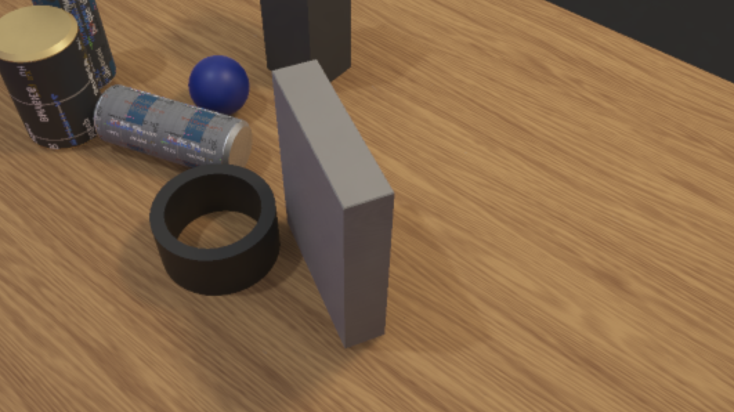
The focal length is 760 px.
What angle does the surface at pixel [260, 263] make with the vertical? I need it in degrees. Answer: 0
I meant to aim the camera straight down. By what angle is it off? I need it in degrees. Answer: 40
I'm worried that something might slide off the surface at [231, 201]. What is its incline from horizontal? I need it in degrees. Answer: 90
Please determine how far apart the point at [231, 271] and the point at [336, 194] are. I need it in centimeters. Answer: 16.5
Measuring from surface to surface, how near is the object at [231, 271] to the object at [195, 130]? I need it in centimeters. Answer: 1.1
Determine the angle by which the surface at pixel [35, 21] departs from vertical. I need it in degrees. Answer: 90
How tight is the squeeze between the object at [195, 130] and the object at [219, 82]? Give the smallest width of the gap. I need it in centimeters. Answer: 1.2
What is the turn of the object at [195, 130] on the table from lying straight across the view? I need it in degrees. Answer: 21
